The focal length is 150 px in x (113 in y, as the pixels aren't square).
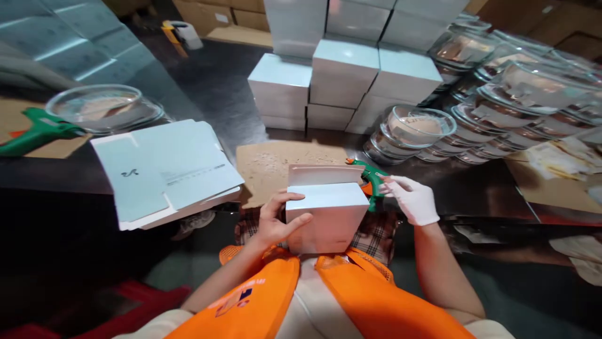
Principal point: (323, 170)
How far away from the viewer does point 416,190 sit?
279 mm

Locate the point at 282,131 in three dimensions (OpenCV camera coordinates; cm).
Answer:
(-14.4, -18.3, 52.6)

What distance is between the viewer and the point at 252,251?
0.26m

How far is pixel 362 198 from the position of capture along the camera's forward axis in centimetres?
25.9

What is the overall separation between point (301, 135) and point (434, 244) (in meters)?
0.52

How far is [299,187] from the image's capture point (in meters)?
0.27

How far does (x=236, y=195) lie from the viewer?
1.263 feet

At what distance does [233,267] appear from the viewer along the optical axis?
265mm

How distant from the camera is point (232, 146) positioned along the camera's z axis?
513 millimetres

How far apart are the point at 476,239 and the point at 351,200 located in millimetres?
1539

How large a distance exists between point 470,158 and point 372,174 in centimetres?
42.0

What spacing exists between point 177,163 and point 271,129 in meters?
0.30

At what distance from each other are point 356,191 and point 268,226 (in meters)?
0.17

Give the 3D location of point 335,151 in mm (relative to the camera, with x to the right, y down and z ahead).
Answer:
(39, -85, 492)

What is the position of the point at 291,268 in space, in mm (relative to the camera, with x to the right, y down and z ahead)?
(-57, 234, 270)

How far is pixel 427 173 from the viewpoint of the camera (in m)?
0.67

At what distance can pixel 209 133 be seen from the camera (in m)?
0.41

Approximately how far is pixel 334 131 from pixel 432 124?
31.1 cm
